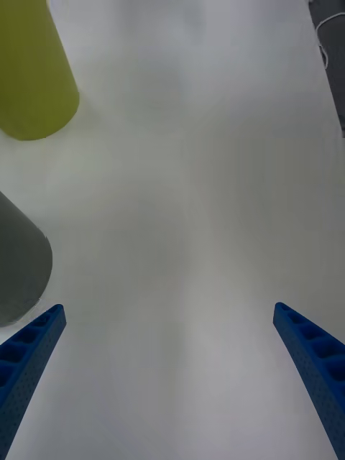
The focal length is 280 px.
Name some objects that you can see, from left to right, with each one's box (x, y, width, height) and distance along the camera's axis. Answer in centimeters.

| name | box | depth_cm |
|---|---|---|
| yellow-green cylinder | [0, 0, 79, 140] | 41.5 |
| gray cylinder | [0, 193, 52, 133] | 32.8 |

